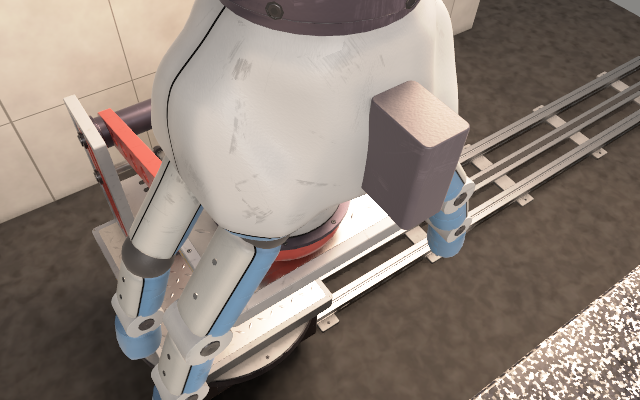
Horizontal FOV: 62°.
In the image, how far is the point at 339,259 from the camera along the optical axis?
633 mm

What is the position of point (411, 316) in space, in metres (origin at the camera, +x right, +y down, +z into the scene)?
(0.265, 0.337, 1.525)

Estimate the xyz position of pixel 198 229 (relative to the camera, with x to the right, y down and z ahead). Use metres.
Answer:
(-0.148, 0.036, 0.642)

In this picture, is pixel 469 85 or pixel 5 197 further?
pixel 469 85

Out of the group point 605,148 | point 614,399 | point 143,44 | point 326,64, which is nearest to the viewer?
point 326,64

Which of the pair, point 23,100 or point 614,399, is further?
point 23,100

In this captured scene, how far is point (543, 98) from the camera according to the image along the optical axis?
7.127 ft

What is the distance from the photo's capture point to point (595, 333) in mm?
585

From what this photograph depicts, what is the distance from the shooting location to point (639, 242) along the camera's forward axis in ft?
5.67

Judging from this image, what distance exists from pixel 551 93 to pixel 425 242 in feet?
3.34

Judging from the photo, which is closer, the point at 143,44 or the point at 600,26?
the point at 143,44

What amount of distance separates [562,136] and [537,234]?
19.09 inches

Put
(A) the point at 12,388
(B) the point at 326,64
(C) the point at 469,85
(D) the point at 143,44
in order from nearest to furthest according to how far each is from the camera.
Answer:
(B) the point at 326,64, (A) the point at 12,388, (D) the point at 143,44, (C) the point at 469,85

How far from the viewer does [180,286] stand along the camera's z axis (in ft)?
4.07

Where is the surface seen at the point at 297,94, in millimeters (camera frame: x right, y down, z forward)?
(-5, -24, 122)

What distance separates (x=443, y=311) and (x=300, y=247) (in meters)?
1.06

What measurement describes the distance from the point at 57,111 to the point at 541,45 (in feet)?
6.66

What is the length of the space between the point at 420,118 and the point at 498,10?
9.053 feet

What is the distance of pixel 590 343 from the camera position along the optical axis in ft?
1.90

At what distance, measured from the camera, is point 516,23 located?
251.7 centimetres

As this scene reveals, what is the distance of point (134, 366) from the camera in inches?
55.13

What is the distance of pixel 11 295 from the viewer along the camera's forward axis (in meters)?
1.52
